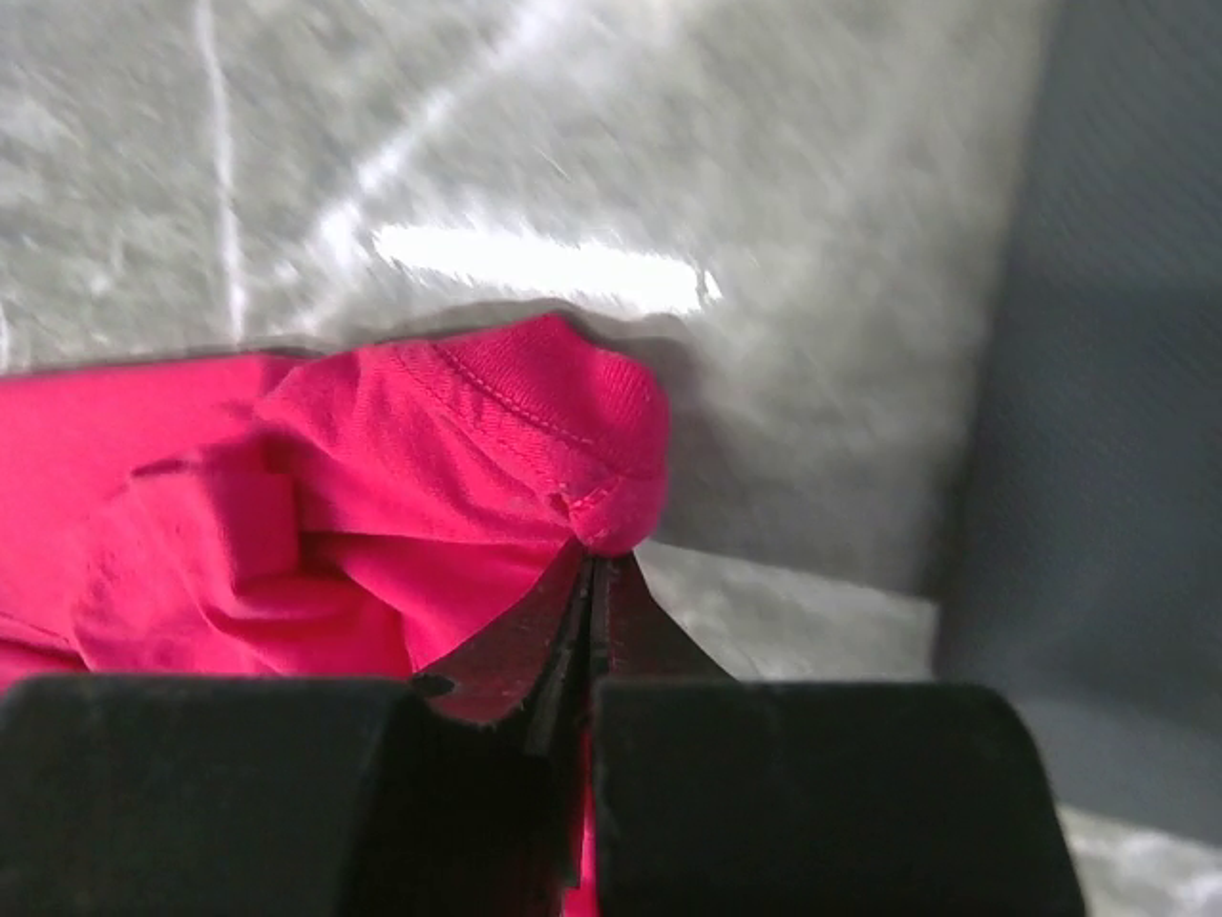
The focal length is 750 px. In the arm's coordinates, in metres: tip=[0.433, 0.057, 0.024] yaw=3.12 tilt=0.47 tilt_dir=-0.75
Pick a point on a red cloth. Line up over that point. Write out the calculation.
Red cloth: pixel (235, 514)
Going straight down, the gripper lands at: (616, 520)
Error right in the picture: about -0.080 m
Error up in the picture: about -0.003 m
Picture right, in the arm's axes = (cos(yaw), sin(yaw)) = (cos(3.12), sin(3.12)) = (-1.000, 0.022)
Picture up, in the arm's axes = (-sin(yaw), cos(yaw)) = (-0.022, -1.000)
Move = error right * picture right + error up * picture up = -0.080 * (-1.000, 0.022) + (-0.003) * (-0.022, -1.000) = (0.080, 0.001) m
Target = tip + move = (0.433, 0.057) + (0.080, 0.001) = (0.513, 0.058) m
Length of the move = sqrt(0.080^2 + 0.001^2) = 0.080 m
Lined up already (within 0.02 m)? 0.080 >= 0.02, so no
